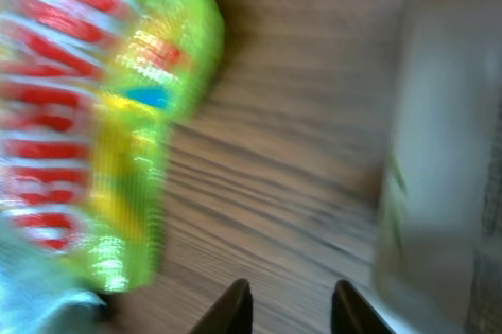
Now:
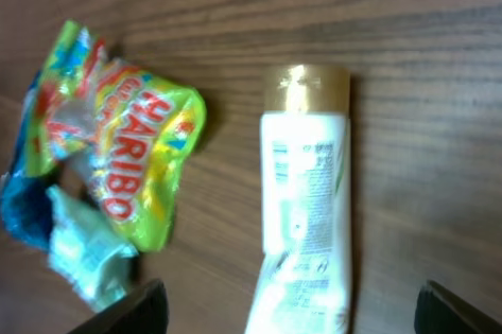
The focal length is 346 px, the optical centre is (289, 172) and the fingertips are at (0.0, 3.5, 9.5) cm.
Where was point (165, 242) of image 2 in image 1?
[149, 271]
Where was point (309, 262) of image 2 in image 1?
out of view
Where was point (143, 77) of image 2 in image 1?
out of view
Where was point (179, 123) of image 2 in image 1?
[149, 46]
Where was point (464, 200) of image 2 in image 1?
out of view
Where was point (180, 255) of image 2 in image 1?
[179, 288]
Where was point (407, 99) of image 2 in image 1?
out of view
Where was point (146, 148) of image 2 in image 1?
[82, 107]
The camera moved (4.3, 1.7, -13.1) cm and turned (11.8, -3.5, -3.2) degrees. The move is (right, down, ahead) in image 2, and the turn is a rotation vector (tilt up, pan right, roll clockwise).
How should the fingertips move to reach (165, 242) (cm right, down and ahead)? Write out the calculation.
Same point in image 1: (149, 271)
Lens distortion: small
Corrected for the turn = (149, 271) rotated by (-11.8, 3.5, 3.2) degrees = (155, 342)
Parallax in y = 342 - 242 = 100 px
Pixels from centre = 342 - 172 = 170 px
Depth = (focal length * move down - pixels from centre * move ahead) / parallax = (346 * 1.7 - 170 * (-13.1)) / 100 = (588.2 - (-2227)) / 100 = 2815.2 / 100 = 28.2 cm
Right of the camera = (x - centre x) * depth / focal length = (165 - 289) * 28.2 / 346 = -10.1 cm
Down from the camera = (y - centre y) * depth / focal length = (242 - 172) * 28.2 / 346 = 5.7 cm
Offset = (right, down, depth) - fingertips = (-10.1, 5.7, 28.2) - (0.0, 3.5, 9.5) = (-10.1, 2.2, 18.7) cm
Between the fingers? no
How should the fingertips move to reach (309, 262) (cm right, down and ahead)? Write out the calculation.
Same point in image 1: out of view, so can't triangulate
Estimated depth ≈ 19.0 cm
Right of the camera = (x - centre x) * depth / focal length = (309 - 289) * 19.0 / 346 = 1.1 cm
Down from the camera = (y - centre y) * depth / focal length = (262 - 172) * 19.0 / 346 = 4.9 cm
Offset = (right, down, depth) - fingertips = (1.1, 4.9, 19.0) - (0.0, 3.5, 9.5) = (1.1, 1.4, 9.5) cm
Between the fingers? no
